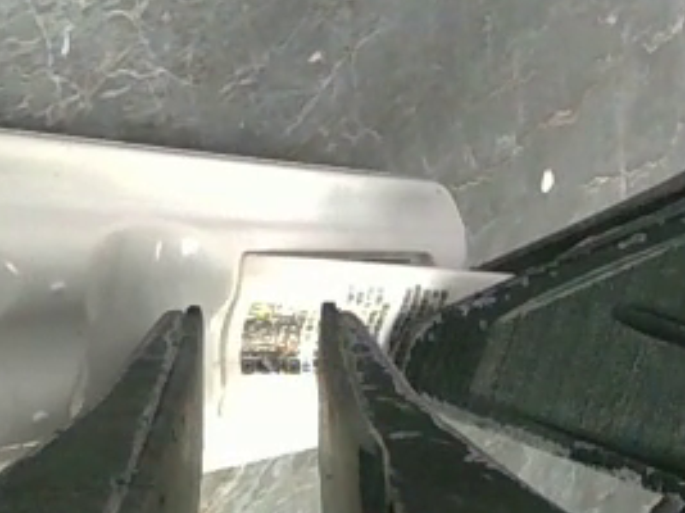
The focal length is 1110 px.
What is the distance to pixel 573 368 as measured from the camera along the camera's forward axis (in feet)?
0.562

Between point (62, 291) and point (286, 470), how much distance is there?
3.34 inches

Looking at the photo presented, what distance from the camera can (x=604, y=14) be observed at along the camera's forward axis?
0.310 m

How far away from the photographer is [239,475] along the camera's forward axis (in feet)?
0.667

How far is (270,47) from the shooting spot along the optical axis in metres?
0.189

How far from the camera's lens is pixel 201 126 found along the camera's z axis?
6.98 inches

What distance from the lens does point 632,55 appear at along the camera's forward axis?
0.333 metres

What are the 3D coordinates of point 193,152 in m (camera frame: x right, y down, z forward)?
(-0.023, -0.016, 0.165)

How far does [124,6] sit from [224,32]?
0.076 ft

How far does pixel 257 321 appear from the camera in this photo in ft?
0.532

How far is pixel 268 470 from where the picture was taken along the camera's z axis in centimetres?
21.0

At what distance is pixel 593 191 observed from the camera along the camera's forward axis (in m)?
0.324

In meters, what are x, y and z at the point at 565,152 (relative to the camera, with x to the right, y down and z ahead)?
(0.060, -0.029, 0.303)

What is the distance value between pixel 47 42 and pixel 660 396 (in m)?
0.105

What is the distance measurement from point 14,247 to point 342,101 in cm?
8.9

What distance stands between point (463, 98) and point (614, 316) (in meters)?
0.091

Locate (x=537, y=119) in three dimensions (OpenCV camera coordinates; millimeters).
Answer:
(49, -35, 284)
